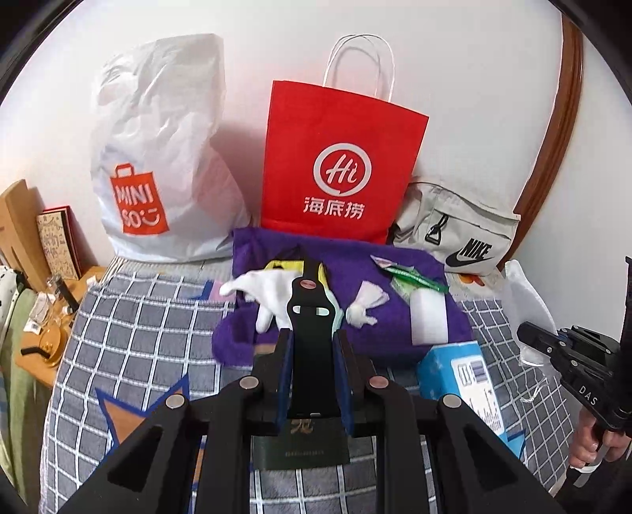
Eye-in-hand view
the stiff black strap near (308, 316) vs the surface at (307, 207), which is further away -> the surface at (307, 207)
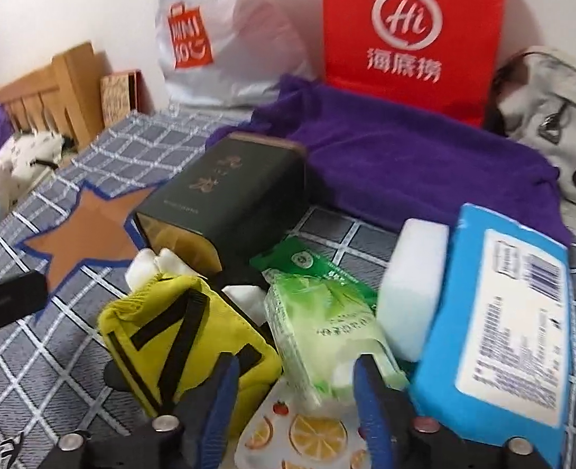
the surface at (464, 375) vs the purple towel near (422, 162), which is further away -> the purple towel near (422, 162)
